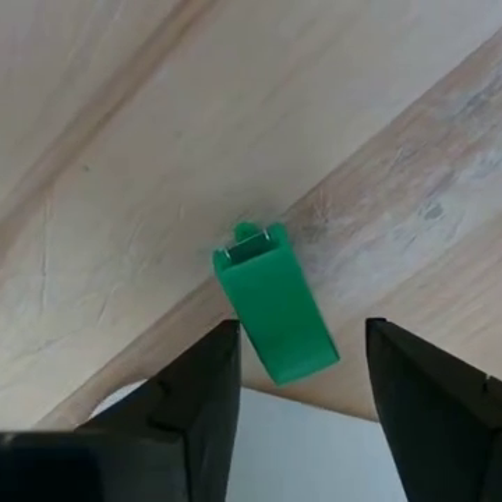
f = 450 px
| breadth of the green staple remover | 0.017 m |
| the green staple remover tip-to-tip length | 0.042 m |
